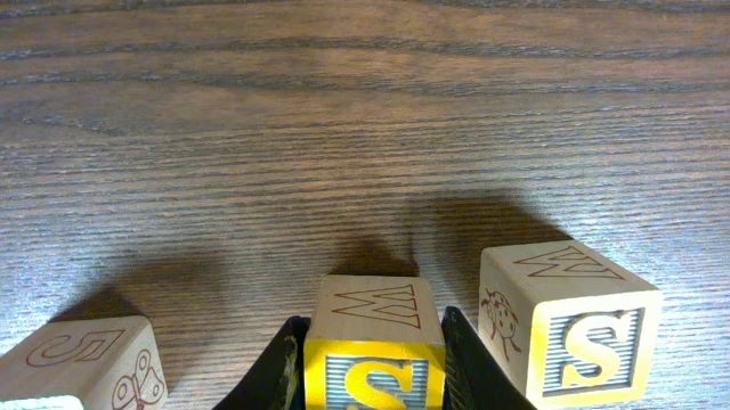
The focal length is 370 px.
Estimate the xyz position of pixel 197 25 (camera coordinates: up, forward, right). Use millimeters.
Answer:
(43, 89, -40)

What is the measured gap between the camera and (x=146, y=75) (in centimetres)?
9.1

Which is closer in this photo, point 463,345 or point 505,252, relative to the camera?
point 463,345

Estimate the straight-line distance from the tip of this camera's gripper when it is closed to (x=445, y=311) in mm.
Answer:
26

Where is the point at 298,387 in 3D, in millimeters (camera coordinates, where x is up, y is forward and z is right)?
(-40, 80, -15)

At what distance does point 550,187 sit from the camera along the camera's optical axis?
0.106 meters

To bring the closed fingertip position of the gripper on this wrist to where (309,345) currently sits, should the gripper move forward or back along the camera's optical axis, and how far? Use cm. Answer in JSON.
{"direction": "back", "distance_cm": 1.7}

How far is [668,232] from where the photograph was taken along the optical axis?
0.113 meters

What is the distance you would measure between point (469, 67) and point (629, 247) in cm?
7.5

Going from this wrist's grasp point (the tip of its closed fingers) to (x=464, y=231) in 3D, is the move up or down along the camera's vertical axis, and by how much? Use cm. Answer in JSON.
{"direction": "up", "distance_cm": 2.6}

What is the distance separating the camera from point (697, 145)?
0.106 metres

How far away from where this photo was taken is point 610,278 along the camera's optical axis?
88 millimetres

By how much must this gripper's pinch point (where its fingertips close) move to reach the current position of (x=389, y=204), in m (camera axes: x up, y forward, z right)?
(0.034, 0.009, 0.008)

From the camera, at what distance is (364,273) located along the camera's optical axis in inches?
4.29

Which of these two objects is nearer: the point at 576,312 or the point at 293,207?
the point at 576,312

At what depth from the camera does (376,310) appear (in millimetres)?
88

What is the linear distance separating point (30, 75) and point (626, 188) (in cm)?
16.1

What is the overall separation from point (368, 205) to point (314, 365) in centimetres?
4.4

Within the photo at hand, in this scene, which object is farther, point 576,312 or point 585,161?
point 585,161

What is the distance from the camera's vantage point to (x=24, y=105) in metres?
0.090

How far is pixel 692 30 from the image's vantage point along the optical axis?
0.097 m

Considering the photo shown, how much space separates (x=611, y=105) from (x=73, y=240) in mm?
152

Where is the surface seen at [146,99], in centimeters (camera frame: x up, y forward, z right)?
(2.7, 9.2, -5.5)

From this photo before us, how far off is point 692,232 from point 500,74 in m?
0.081

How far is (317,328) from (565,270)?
0.206 ft
